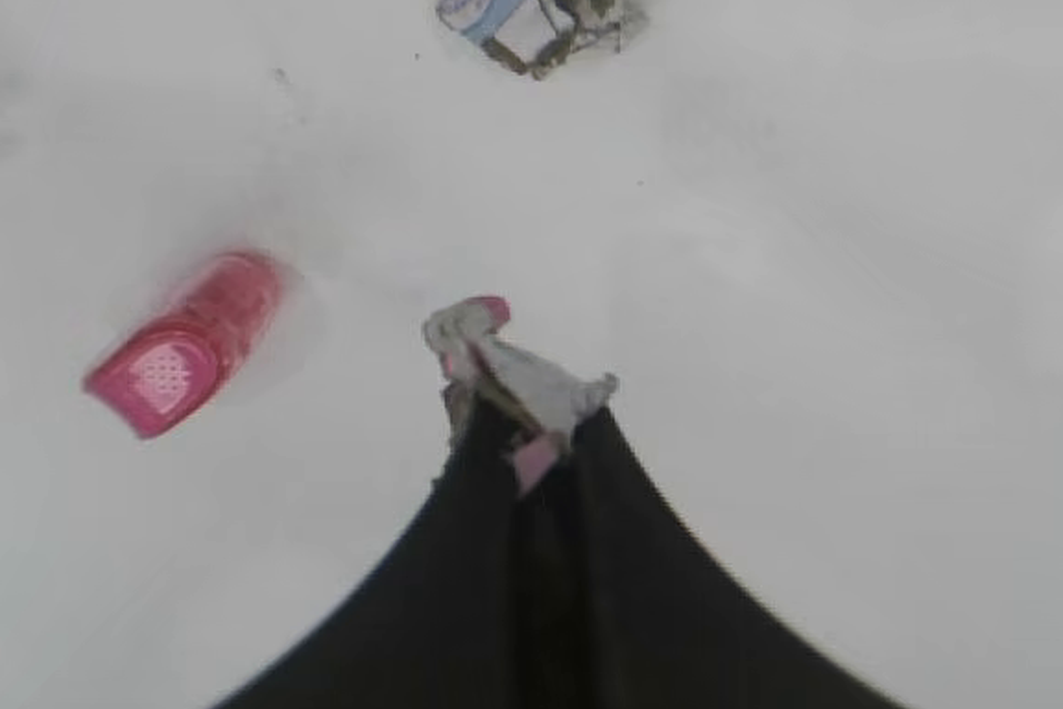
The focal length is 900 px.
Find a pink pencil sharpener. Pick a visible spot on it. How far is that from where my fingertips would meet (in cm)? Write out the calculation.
Where the fingertips would meet: at (535, 430), depth: about 12.1 cm
Pink pencil sharpener: at (178, 359), depth: about 17.3 cm
Forward = object depth - fingertip depth = 17.3 - 12.1 = 5.2 cm
Right of the fingertips: about -6.8 cm
Down from the fingertips: about -0.3 cm
Total distance = sqrt(forward^2 + right^2 + down^2) = sqrt(5.2^2 + (-6.8)^2 + (-0.3)^2) = 8.6 cm
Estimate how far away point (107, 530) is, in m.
0.228
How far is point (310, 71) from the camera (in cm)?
19.0
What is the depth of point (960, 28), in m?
0.191
